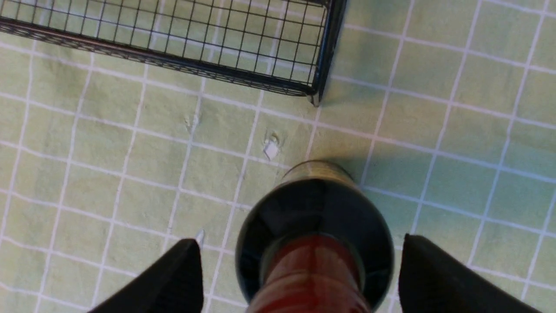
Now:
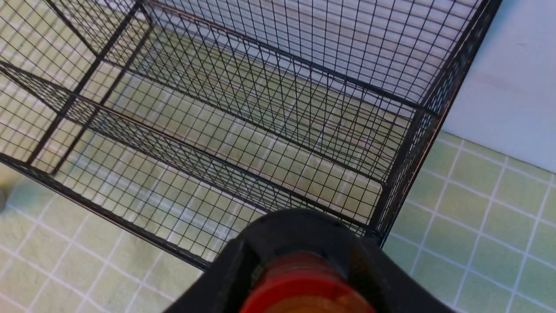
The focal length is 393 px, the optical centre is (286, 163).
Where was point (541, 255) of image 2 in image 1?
out of view
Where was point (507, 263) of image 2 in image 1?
out of view
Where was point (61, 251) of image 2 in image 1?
out of view
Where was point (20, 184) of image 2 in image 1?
out of view
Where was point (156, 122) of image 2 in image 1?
out of view
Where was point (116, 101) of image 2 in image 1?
out of view
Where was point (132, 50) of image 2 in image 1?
out of view
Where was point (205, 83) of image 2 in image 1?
out of view
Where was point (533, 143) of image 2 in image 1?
out of view
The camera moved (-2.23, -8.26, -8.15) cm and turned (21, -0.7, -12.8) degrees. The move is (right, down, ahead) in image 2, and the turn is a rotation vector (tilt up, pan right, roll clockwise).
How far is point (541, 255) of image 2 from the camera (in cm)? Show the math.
Same point in image 1: out of view, so can't triangulate
Depth ~ 40.4 cm
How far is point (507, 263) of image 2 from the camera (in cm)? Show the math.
Same point in image 1: out of view, so can't triangulate
Depth ~ 40.4 cm
